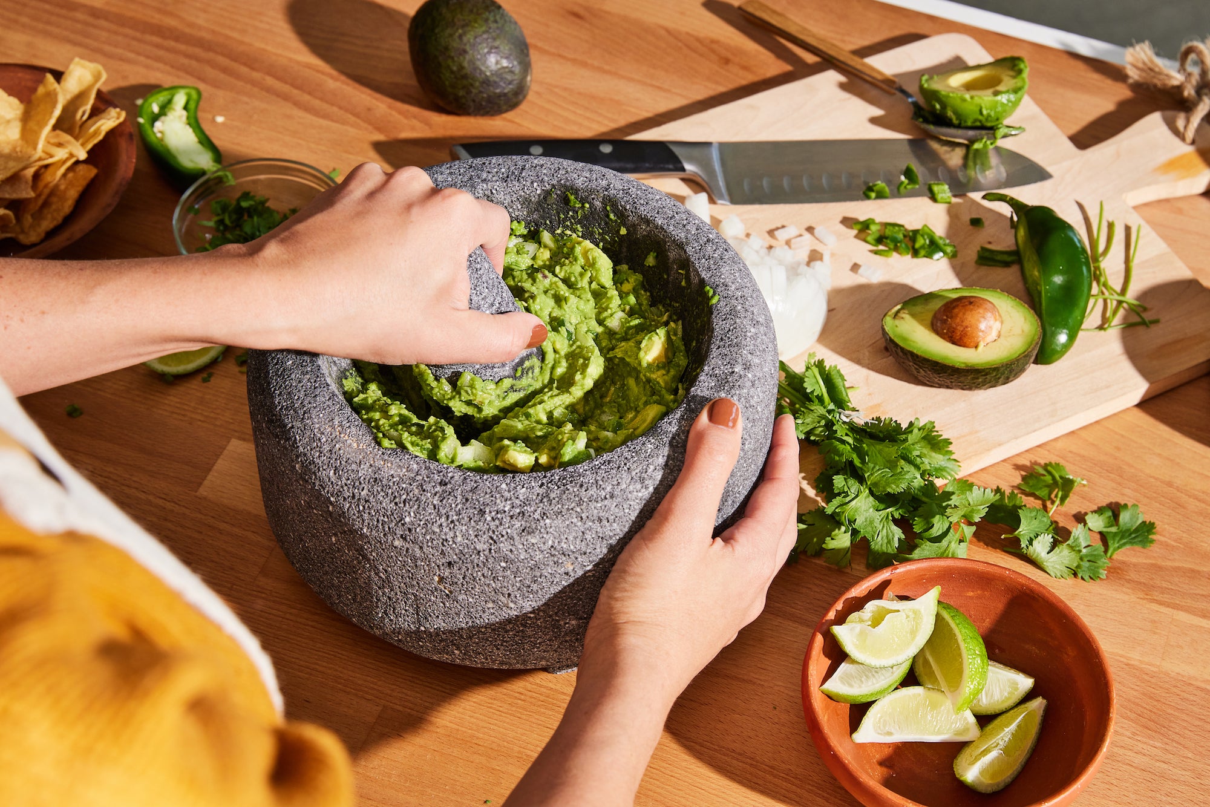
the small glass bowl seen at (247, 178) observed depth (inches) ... 27
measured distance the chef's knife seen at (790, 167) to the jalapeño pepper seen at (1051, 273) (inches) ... 6
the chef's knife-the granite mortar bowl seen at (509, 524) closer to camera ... granite mortar bowl
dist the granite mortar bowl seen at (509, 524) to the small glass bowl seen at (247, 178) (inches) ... 13
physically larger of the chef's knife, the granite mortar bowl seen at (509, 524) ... chef's knife
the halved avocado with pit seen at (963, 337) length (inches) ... 3
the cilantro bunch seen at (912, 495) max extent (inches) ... 7
